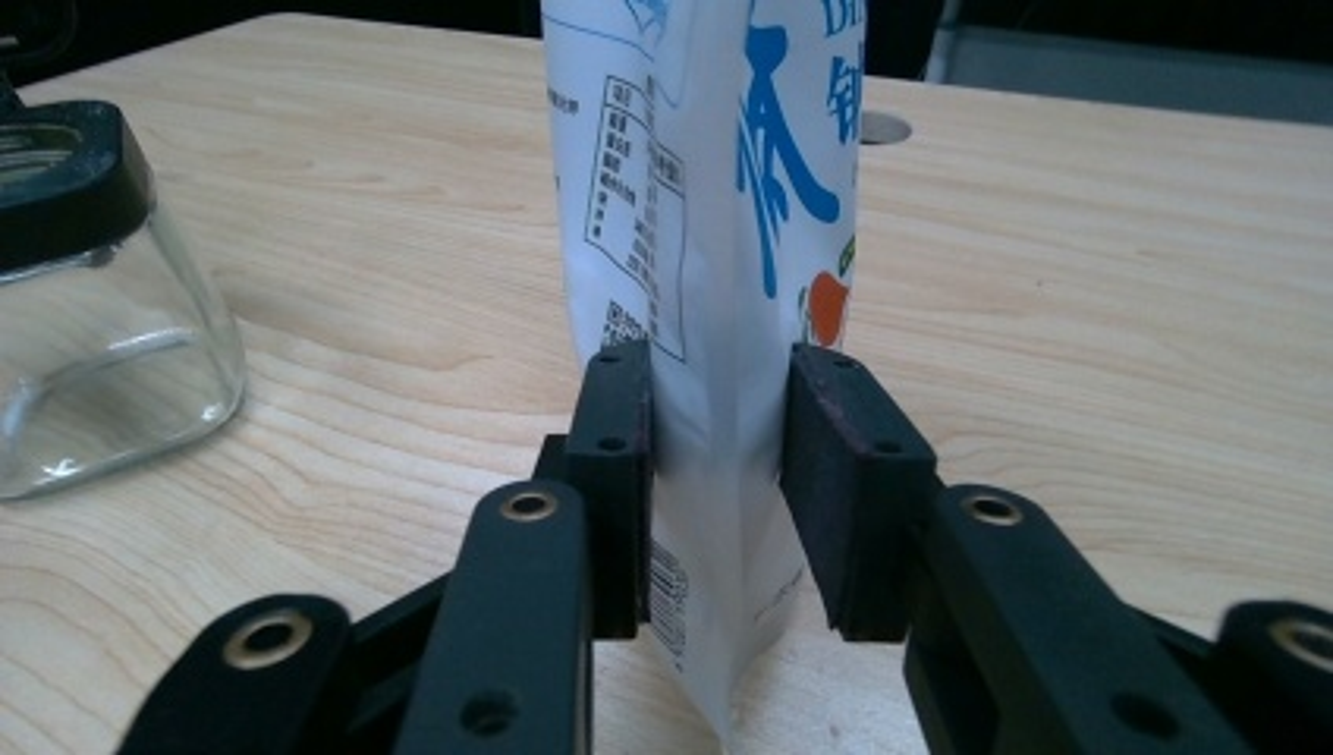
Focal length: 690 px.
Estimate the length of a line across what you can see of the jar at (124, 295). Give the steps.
Real size ≈ 9.7 cm
Opposite edges: (124, 117), (124, 467)
Size in pixels = 467 - 117 = 350 px
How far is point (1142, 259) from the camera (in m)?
0.27
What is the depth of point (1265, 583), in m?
0.16
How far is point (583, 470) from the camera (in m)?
0.07
